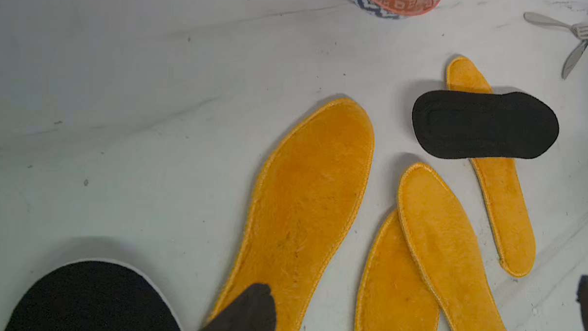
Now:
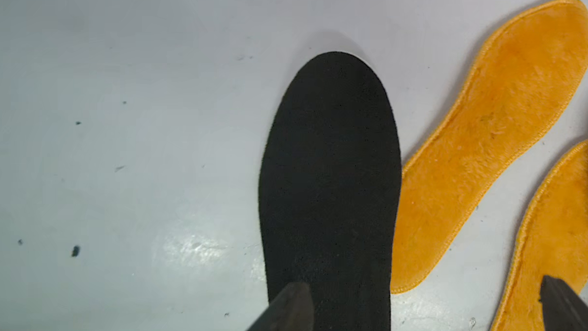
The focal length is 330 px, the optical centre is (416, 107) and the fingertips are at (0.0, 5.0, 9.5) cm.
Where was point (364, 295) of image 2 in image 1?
out of view
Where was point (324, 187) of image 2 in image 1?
out of view
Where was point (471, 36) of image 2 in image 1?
[245, 172]
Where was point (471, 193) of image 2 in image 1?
[288, 322]
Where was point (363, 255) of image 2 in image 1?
out of view
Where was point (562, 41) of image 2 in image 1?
[340, 139]
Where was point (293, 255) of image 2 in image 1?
out of view
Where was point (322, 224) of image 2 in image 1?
out of view
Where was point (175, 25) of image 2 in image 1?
out of view
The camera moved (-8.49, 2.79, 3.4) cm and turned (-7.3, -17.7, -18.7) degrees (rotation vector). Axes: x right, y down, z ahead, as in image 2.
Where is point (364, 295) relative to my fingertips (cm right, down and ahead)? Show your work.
Same point in image 1: out of view, so can't triangulate
Depth ~ 20.0 cm
Right of the camera ~ -3.2 cm
Down from the camera ~ 10.7 cm
Offset = (right, down, depth) - fingertips = (-3.2, 10.7, 20.0) - (0.0, 5.0, 9.5) = (-3.2, 5.7, 10.5) cm
Would the fingertips close on that exact spot? no
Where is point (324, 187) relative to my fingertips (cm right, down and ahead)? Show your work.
Same point in image 1: out of view, so can't triangulate
Depth ~ 18.9 cm
Right of the camera ~ -5.3 cm
Down from the camera ~ 4.3 cm
Offset = (right, down, depth) - fingertips = (-5.3, 4.3, 18.9) - (0.0, 5.0, 9.5) = (-5.3, -0.7, 9.4) cm
Would the fingertips close on that exact spot? no
